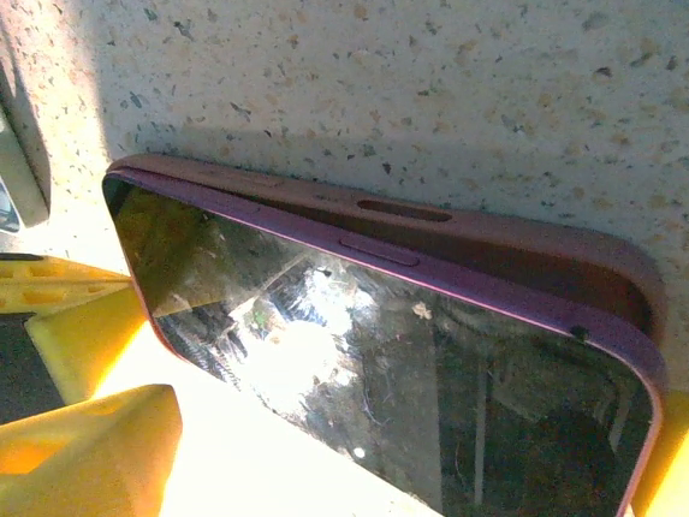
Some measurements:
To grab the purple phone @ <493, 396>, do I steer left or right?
Right

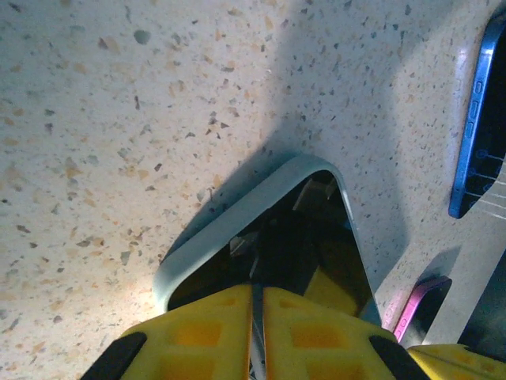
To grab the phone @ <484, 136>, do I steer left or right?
Right

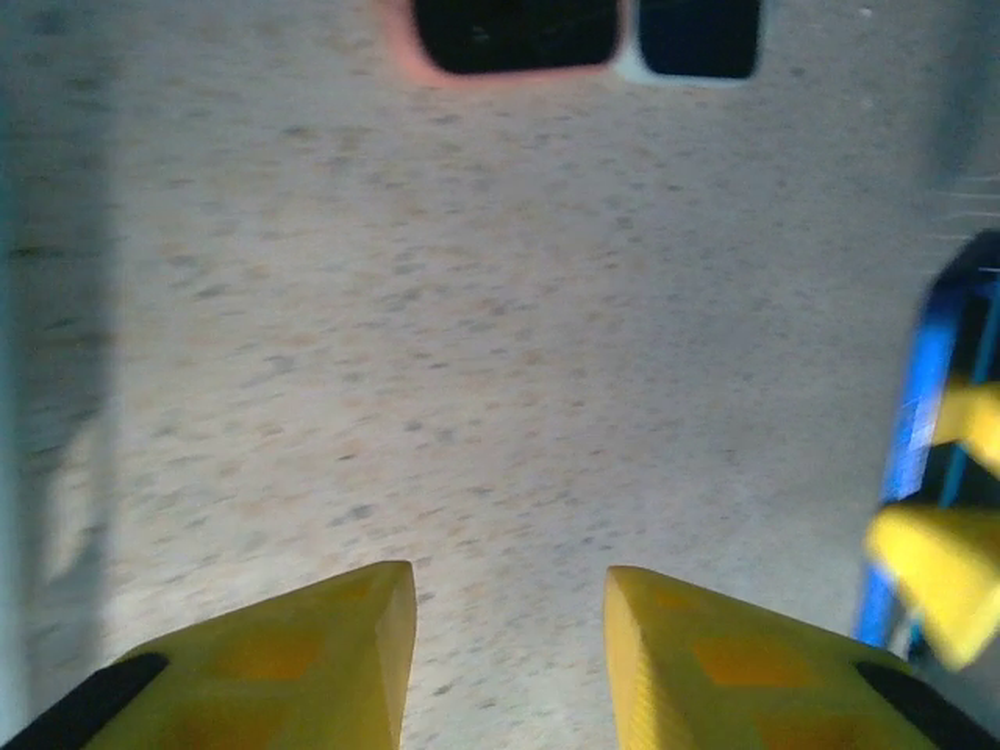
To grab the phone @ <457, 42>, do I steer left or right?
Left

